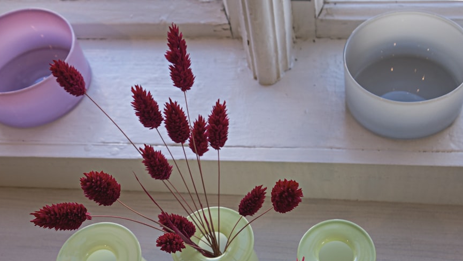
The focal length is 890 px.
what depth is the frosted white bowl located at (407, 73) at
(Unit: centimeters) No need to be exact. Roughly 81 cm
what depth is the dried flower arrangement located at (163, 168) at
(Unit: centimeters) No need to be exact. Roughly 65 cm
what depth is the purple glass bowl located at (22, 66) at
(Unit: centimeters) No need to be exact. Roughly 87 cm
